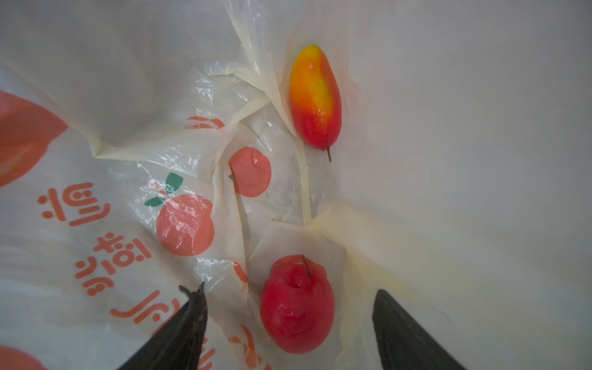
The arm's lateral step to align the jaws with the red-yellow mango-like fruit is 20 millimeters to the right.
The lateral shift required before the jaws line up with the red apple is 3 millimeters to the right.
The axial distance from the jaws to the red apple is 43 millimeters.
